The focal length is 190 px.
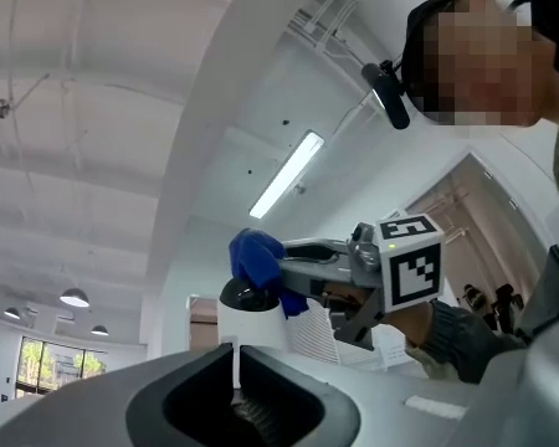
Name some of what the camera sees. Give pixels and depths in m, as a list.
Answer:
- cloth [256, 256]: 0.196 m

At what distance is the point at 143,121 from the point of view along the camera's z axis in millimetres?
1739

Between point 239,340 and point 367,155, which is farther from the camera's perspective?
point 367,155

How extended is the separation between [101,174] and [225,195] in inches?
75.14

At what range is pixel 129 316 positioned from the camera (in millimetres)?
3853

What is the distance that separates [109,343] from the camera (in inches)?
142.27

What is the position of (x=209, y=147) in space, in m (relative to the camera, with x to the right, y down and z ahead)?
(-0.311, -0.366, 0.822)

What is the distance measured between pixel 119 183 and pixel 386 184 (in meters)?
3.490

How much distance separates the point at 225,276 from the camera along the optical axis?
3014 mm

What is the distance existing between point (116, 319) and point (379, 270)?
21.548ft

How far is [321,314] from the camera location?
2497mm

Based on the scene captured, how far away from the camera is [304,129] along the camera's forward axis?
2.511 m

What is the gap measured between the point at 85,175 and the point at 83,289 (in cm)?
319.9

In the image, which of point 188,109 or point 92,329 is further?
point 92,329

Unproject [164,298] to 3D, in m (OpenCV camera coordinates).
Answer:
(-1.607, 1.040, 2.173)

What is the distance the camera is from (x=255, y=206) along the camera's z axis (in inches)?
88.71

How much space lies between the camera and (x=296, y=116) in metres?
2.342
